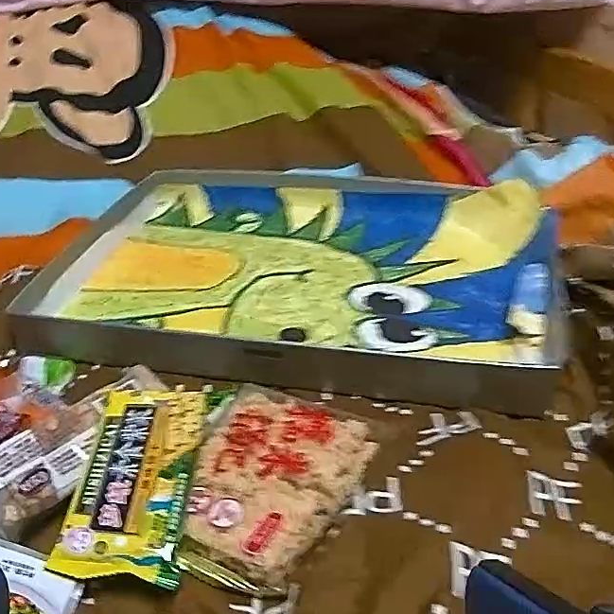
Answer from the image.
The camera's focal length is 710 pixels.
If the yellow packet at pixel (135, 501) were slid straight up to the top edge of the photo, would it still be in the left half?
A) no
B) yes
B) yes
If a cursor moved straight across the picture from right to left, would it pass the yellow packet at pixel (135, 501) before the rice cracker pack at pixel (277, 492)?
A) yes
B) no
B) no
